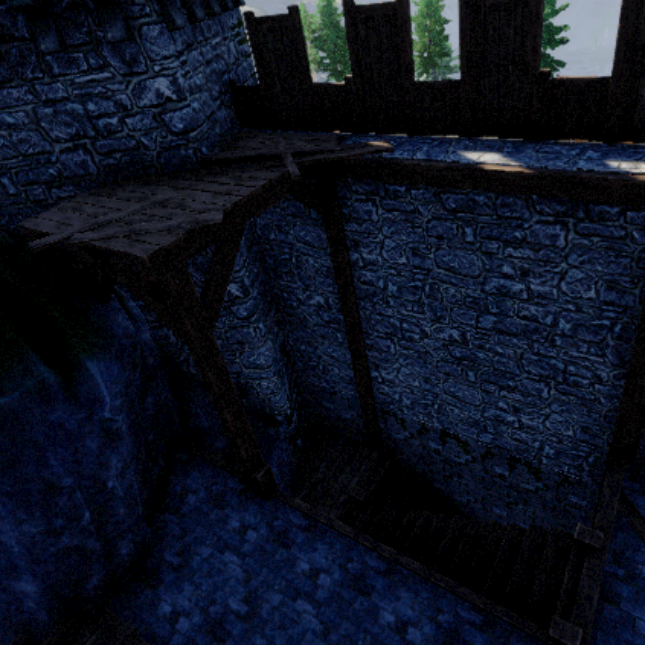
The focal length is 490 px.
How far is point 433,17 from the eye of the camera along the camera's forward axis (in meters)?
50.7

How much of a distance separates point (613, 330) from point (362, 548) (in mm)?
5056

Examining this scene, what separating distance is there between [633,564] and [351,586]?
159 inches

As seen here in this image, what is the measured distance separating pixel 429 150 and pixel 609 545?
640cm

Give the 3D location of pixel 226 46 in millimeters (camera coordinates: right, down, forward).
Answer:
(-1874, -5482, 9543)

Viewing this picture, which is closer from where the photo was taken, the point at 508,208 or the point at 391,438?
the point at 508,208

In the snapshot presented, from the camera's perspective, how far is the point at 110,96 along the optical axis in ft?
24.5

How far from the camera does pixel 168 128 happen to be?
769 centimetres

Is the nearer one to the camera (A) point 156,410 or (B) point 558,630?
(B) point 558,630

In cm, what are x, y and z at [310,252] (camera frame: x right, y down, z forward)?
(-21, -141, 961)

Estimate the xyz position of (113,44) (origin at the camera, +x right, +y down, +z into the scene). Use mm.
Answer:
(-2964, -3989, 7017)

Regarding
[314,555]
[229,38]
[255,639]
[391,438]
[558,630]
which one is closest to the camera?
[558,630]

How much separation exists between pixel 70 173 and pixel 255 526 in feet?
21.9

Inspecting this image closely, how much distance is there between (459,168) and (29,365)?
6.62 metres

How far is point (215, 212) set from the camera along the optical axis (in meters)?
6.32

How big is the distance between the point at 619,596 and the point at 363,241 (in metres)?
6.47

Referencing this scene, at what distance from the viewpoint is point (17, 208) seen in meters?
8.83

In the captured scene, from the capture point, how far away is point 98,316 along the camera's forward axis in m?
7.87

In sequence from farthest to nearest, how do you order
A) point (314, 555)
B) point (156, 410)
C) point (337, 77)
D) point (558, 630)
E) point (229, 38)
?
1. point (337, 77)
2. point (229, 38)
3. point (156, 410)
4. point (314, 555)
5. point (558, 630)

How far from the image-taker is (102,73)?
23.9 feet

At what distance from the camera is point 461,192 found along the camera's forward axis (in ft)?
22.7

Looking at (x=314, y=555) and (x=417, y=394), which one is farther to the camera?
(x=417, y=394)

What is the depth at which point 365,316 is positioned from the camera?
979 cm
